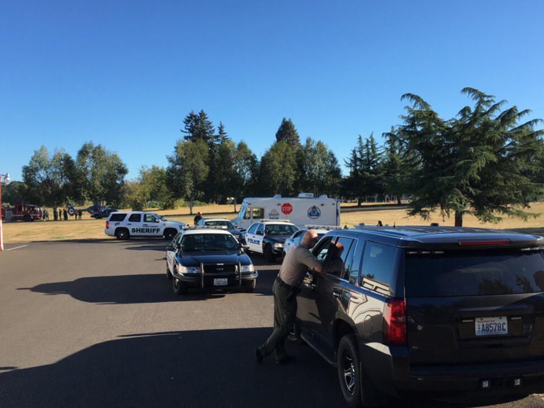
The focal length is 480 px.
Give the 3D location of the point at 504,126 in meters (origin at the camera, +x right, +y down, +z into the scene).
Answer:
(10.55, -3.52, 22.00)

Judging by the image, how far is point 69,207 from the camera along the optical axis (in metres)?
77.4

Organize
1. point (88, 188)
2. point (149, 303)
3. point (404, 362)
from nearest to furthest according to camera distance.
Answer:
point (404, 362) < point (149, 303) < point (88, 188)

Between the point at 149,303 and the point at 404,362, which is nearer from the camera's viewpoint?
the point at 404,362

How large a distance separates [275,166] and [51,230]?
132ft

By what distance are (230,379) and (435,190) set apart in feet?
59.0

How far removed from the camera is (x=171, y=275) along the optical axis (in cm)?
1333

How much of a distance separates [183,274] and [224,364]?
510 cm

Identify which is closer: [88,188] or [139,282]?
[139,282]

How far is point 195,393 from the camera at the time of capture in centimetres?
527

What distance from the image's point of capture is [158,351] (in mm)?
6971

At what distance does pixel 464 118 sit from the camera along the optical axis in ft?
72.9

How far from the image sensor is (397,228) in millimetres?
5505

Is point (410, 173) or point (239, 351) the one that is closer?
point (239, 351)

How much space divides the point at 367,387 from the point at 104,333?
516cm

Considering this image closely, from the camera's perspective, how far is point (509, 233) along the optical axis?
14.4ft

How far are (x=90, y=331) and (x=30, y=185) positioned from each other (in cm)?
6669

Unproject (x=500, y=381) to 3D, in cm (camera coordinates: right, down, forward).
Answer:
(191, 149, 401)

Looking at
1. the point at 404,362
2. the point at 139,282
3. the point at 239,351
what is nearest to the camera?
the point at 404,362

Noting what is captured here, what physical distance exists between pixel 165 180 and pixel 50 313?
70971 mm

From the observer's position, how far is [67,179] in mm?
68245

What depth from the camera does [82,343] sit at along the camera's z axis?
24.5ft

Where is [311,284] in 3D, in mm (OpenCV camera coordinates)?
(504, 1043, 6182)
